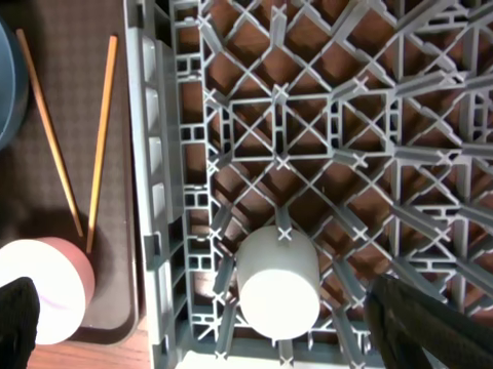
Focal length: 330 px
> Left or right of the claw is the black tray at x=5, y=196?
left
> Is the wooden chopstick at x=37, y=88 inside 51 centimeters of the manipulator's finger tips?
yes
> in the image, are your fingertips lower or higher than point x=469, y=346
higher
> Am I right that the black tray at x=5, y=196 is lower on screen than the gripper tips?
no
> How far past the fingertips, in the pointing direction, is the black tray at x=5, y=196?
0.289 meters
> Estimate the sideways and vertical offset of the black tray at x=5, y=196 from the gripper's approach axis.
0.237 meters left, 0.113 meters down
